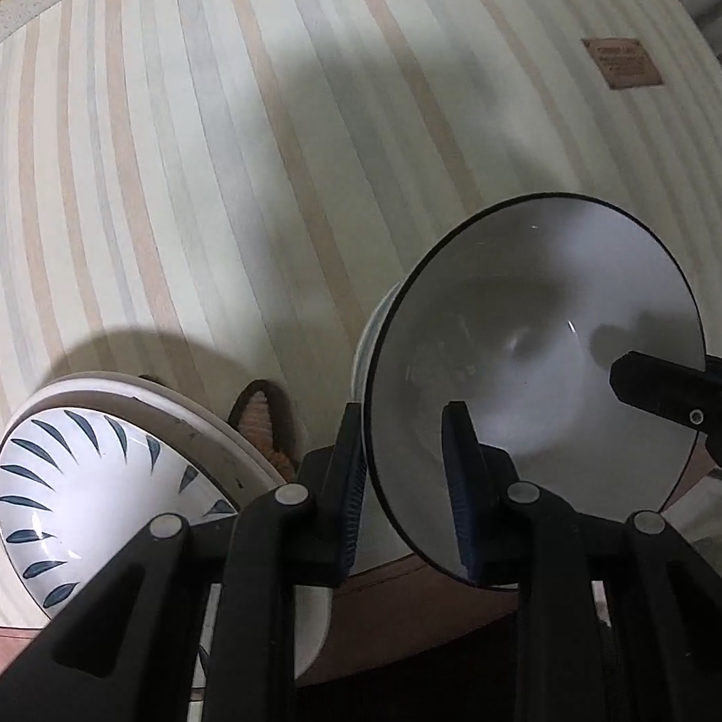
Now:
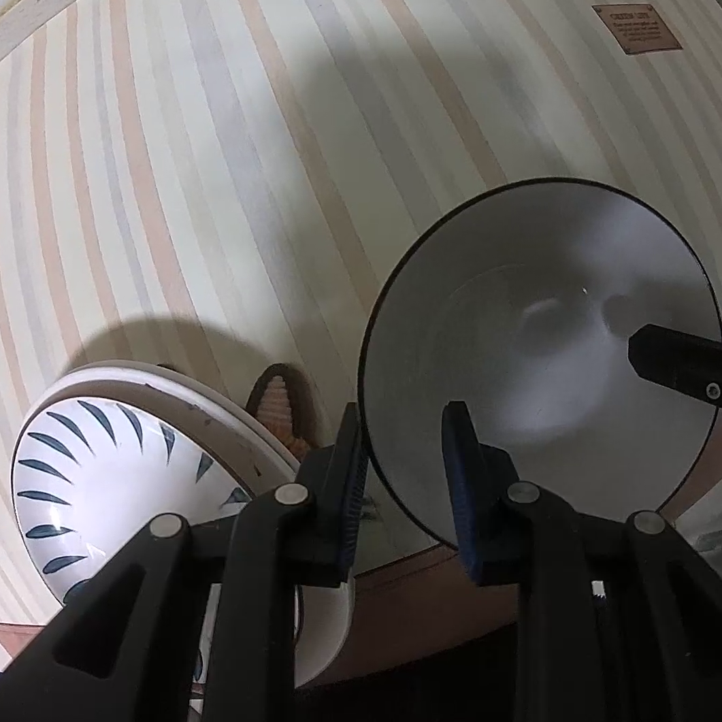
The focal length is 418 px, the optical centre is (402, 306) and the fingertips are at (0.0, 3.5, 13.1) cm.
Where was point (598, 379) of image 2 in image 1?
[576, 402]
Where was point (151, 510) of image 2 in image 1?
[133, 518]
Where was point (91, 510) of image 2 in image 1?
[73, 517]
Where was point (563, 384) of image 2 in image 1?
[542, 405]
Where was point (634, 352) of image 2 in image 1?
[616, 378]
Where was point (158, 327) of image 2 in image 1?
[143, 339]
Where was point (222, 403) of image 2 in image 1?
[206, 417]
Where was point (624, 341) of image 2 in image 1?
[606, 366]
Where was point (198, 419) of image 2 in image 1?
[183, 431]
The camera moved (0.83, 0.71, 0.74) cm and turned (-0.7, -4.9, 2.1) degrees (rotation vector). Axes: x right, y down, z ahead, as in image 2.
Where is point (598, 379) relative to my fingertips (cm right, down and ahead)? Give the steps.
Same point in image 1: (576, 402)
Lens distortion: too large to triangulate
Estimated depth ≈ 14.1 cm
Right of the camera ≈ 7.3 cm
Down from the camera ≈ 2.7 cm
From the fingertips = (right, down, depth) - fingertips = (7.3, 2.7, 14.1) - (0.0, 3.5, 13.1) = (7.3, -0.8, 1.0) cm
If I closed now, would that point be between the fingertips? no
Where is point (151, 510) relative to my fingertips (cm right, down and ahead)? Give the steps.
Same point in image 1: (133, 518)
Lens distortion: too large to triangulate
Estimated depth ≈ 17.4 cm
Right of the camera ≈ -13.4 cm
Down from the camera ≈ 10.9 cm
From the fingertips = (right, down, depth) - fingertips = (-13.4, 10.9, 17.4) - (0.0, 3.5, 13.1) = (-13.4, 7.4, 4.3) cm
If I closed now, would that point be between the fingertips? no
